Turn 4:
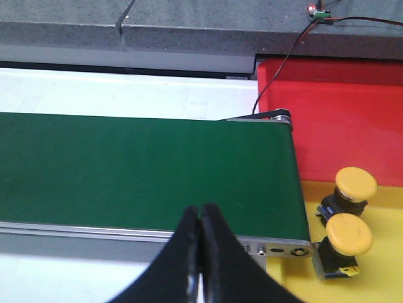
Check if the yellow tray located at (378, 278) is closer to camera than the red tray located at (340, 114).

yes

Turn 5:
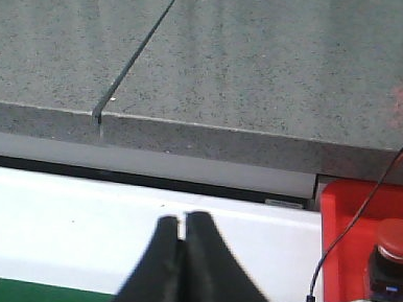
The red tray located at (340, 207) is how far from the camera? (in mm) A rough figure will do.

514 mm

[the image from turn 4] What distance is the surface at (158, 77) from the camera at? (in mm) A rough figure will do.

556 mm

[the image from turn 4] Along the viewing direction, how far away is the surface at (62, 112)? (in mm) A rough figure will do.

495 mm

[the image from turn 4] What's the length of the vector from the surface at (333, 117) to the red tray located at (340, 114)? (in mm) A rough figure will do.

15 mm

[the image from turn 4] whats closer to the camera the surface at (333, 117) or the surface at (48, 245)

the surface at (48, 245)

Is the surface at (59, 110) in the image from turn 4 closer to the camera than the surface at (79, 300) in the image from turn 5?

no

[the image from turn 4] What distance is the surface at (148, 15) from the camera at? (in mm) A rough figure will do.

507 mm

